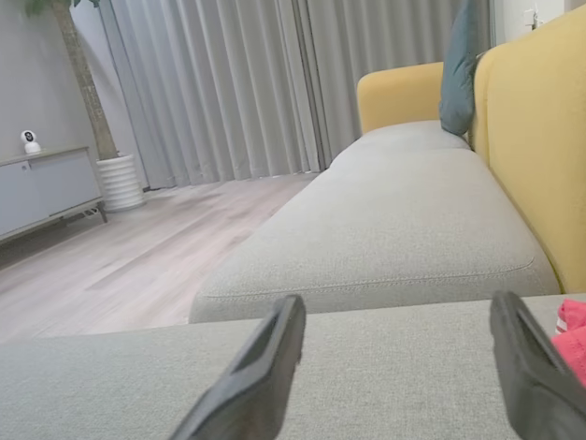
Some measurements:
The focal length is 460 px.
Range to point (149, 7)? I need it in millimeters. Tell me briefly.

Point (149, 7) appears at a camera distance of 3977 mm.

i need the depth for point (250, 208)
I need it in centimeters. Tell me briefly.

The camera is separated from point (250, 208) by 297 cm.

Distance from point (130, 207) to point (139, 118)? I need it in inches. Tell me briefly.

The actual distance between point (139, 118) and point (130, 207) is close to 39 in.

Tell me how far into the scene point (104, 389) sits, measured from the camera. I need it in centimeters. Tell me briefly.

Point (104, 389) appears at a camera distance of 41 cm.

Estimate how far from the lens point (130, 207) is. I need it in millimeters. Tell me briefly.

From where the picture was taken, point (130, 207) is about 3635 mm away.

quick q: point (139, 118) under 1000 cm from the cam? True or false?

true

